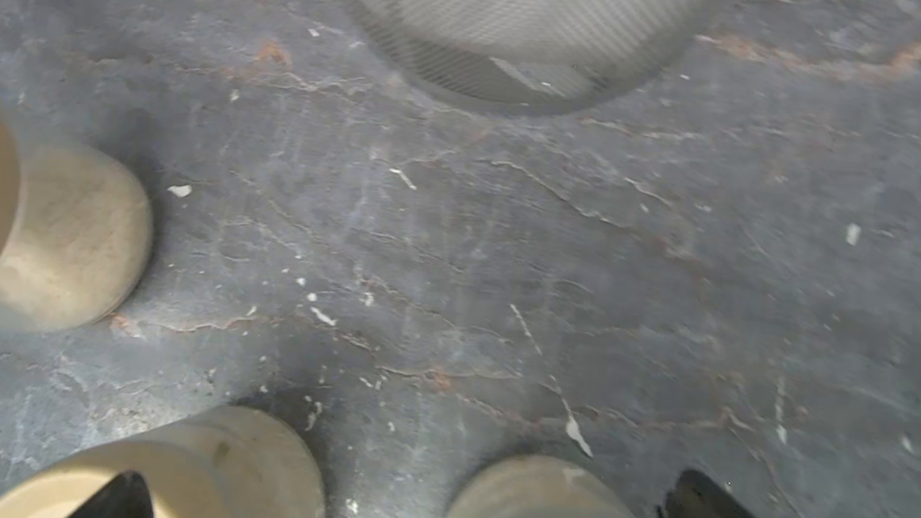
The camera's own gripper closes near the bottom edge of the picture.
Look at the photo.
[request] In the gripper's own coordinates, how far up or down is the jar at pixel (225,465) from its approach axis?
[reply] 6.4 centimeters down
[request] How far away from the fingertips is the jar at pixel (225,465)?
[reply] Approx. 10.5 centimeters
